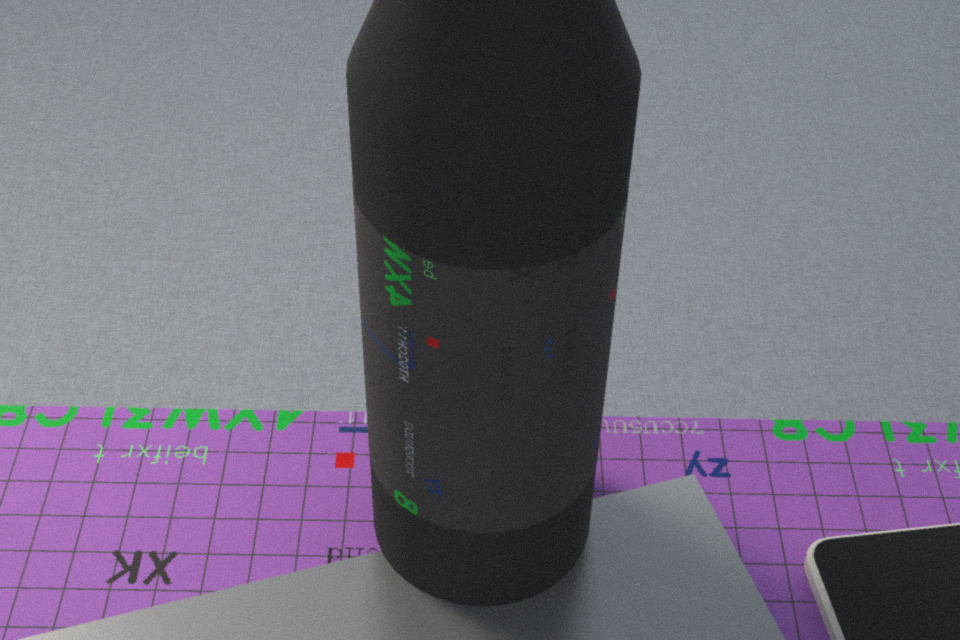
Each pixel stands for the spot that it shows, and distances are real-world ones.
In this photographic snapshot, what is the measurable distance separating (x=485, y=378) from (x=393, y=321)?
3.0cm

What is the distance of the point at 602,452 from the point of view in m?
0.505

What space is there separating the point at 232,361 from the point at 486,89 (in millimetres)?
1558

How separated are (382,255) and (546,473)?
0.093 metres

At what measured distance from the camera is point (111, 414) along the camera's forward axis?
0.515 m

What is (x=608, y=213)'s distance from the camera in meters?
0.359

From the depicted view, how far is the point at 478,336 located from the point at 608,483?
0.146 meters

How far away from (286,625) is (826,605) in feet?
0.581

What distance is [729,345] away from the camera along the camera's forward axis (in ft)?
6.153

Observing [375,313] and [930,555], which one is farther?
[930,555]

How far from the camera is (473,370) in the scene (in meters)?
0.378

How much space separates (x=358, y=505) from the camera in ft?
1.594

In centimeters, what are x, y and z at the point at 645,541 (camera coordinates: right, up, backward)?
(5.7, -7.7, -47.6)

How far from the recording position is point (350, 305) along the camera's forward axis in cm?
192.1

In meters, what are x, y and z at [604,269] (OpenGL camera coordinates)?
(0.034, 0.014, -0.373)

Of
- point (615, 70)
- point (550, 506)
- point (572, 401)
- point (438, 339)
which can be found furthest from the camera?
point (550, 506)

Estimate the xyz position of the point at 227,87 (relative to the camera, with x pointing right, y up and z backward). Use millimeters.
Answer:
(-423, 389, -2298)

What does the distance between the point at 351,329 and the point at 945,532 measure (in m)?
1.456

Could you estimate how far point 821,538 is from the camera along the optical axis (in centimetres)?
47.9

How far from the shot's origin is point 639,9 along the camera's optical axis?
8.187ft

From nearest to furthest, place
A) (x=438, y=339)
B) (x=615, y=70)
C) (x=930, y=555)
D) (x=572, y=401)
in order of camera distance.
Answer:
(x=615, y=70) < (x=438, y=339) < (x=572, y=401) < (x=930, y=555)

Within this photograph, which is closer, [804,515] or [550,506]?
[550,506]

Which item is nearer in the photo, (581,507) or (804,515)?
(581,507)
